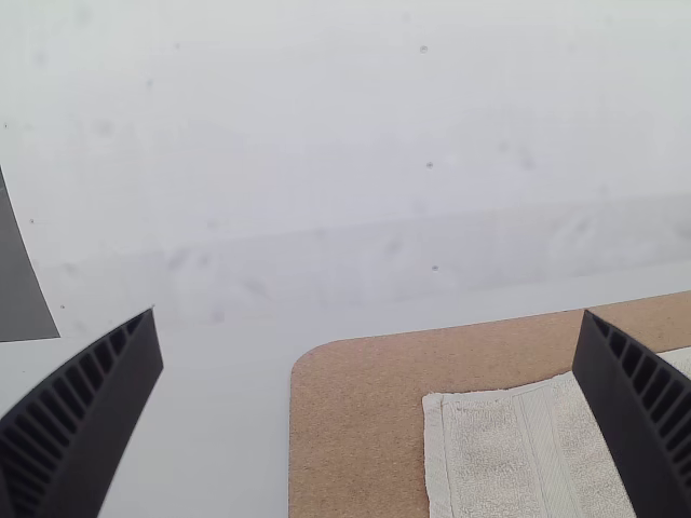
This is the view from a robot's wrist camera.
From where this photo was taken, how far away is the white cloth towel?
34.5 cm

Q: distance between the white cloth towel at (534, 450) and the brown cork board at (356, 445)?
11.3 cm

